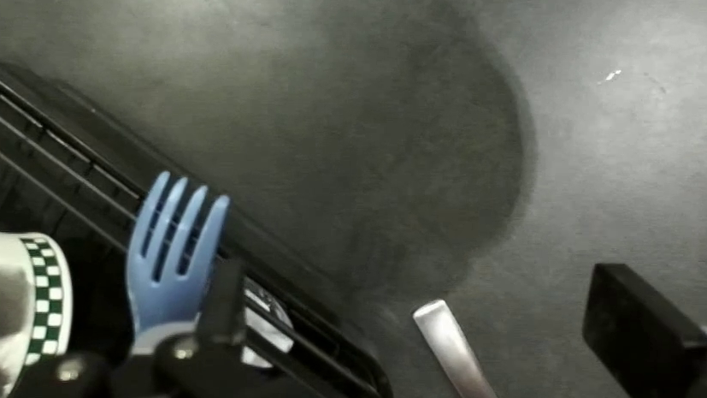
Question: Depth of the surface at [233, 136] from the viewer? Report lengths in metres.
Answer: 0.312

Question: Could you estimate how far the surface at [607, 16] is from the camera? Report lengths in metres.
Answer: 0.285

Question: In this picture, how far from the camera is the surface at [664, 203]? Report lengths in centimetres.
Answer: 29.1

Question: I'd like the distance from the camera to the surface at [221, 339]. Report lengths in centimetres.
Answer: 11.8

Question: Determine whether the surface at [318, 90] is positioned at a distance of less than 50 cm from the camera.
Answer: Yes

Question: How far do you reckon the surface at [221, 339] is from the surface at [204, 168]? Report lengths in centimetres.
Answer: 20.9

